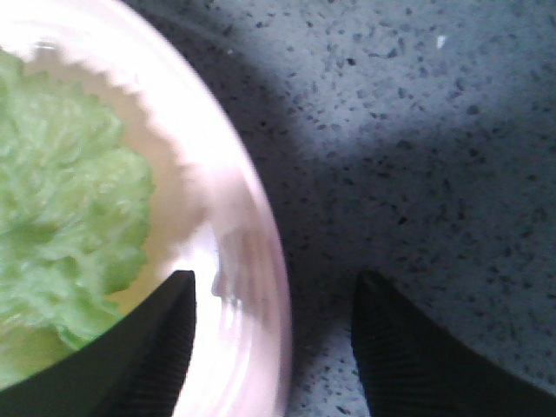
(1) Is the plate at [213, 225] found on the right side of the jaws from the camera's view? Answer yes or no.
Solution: No.
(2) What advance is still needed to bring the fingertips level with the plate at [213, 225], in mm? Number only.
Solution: 20
